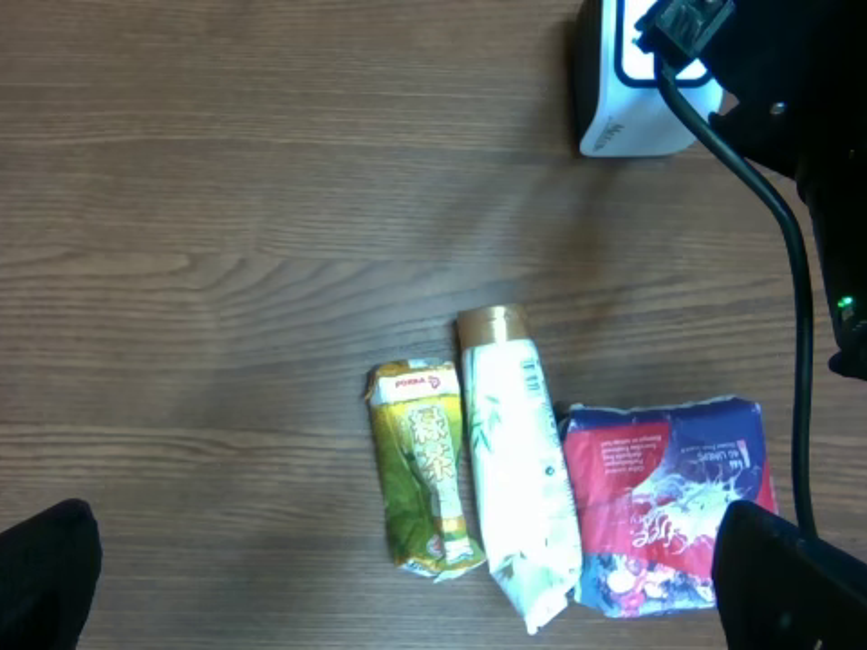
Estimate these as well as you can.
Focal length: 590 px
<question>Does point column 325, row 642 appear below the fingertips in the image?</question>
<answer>yes</answer>
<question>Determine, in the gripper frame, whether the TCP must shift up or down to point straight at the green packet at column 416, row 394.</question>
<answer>down</answer>
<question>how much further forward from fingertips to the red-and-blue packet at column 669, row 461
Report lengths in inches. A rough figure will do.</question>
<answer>9</answer>
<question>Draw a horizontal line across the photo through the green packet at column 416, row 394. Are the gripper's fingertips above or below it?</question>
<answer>below</answer>
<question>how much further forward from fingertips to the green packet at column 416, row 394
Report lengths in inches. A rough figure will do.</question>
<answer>10</answer>
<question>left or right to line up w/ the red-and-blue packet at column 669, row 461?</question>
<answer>right</answer>
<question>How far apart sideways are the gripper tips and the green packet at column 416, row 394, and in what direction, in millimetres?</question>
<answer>right: 13</answer>
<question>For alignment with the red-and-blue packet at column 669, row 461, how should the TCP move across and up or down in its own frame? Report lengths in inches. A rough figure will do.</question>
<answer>right: 7, then down: 6</answer>
